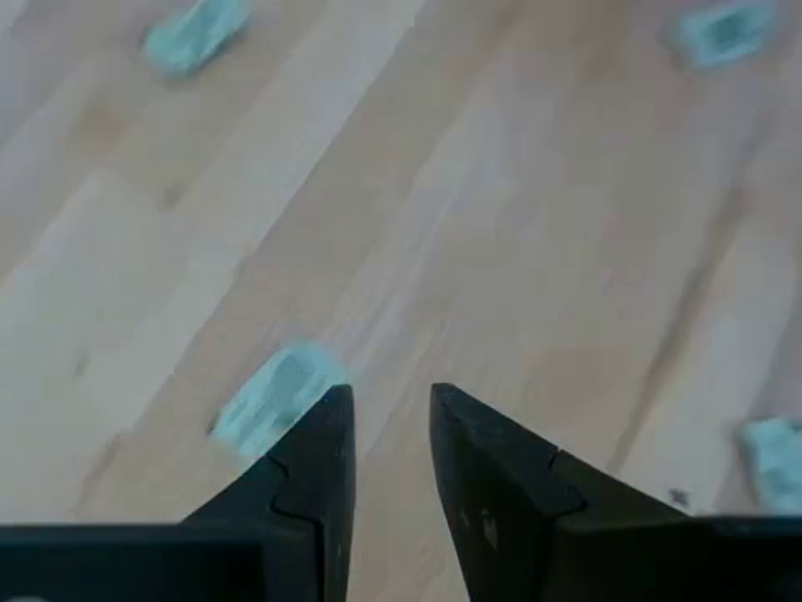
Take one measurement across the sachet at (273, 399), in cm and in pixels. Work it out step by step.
Real size ≈ 5.8 cm
Opposite edges: (224, 442), (328, 353)
Size in the image = √((328 − 224)² + (442 − 353)²) = 137 px
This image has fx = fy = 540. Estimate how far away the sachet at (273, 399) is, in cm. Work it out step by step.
Distance = focal length × real size / size in the image = 540 × 5.8 / 137 = 22.9 cm
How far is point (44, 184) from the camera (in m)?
0.26
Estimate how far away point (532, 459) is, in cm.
7.2
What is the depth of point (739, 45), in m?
0.30
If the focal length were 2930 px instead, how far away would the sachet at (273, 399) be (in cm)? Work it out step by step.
Distance = focal length × real size / size in the image = 2930 × 5.8 / 137 = 124.0 cm
